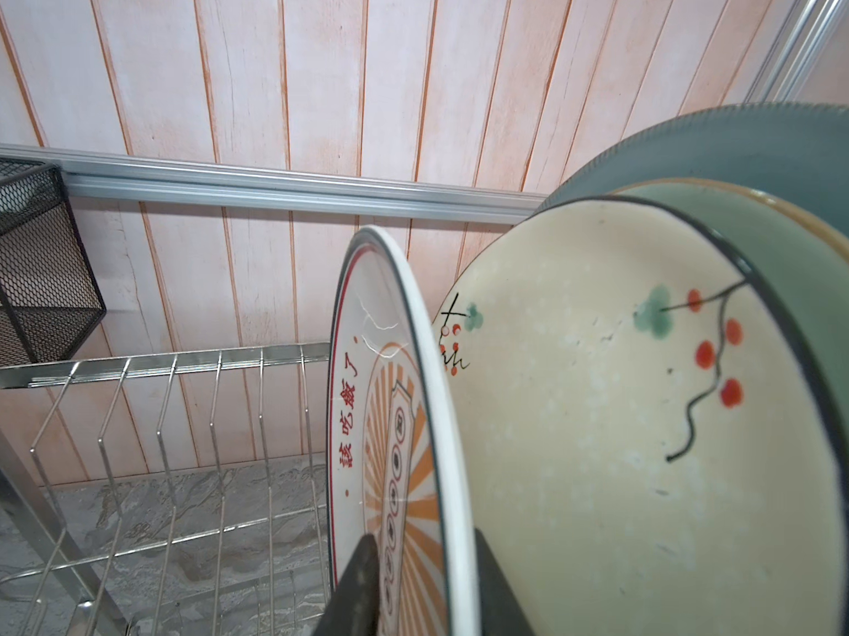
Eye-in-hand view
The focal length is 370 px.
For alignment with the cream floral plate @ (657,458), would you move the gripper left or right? right
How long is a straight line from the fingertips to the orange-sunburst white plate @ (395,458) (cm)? approx. 3.7 cm
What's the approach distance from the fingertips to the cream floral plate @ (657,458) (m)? approx. 0.009 m
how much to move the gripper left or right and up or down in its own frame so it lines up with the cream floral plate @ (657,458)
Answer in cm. right by 6.1 cm; up by 2.1 cm
